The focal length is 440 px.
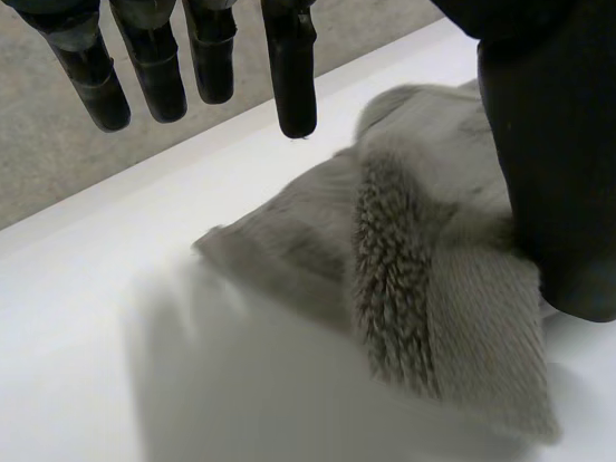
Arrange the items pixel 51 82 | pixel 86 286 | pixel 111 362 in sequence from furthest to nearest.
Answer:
1. pixel 51 82
2. pixel 86 286
3. pixel 111 362

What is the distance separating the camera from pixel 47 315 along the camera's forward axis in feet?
1.063

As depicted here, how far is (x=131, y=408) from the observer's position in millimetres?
233

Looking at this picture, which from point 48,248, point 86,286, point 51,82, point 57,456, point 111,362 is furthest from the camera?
point 51,82

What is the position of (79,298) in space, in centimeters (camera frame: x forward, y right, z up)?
(33.3, -17.7, -5.2)

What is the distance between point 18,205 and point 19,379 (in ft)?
1.133

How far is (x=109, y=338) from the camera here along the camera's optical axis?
11.15 inches

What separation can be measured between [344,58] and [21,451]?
629 millimetres

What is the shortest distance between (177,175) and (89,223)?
10.7 cm

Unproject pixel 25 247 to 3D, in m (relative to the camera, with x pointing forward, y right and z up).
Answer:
(0.449, -0.297, -0.017)

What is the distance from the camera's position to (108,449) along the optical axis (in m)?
0.216

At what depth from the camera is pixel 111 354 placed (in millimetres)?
270

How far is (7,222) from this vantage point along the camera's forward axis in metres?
0.537

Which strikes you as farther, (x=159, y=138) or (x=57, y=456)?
(x=159, y=138)

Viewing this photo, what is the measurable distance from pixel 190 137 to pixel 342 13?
0.294m

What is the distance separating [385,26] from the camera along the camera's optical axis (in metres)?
0.697

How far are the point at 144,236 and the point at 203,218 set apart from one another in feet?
0.190

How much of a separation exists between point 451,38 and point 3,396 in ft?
2.048

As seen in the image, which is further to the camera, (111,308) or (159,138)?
(159,138)

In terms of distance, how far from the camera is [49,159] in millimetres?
539

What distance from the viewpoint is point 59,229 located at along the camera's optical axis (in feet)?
1.518

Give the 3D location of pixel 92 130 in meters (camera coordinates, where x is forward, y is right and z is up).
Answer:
(0.551, -0.275, 0.128)

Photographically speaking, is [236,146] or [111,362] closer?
[111,362]
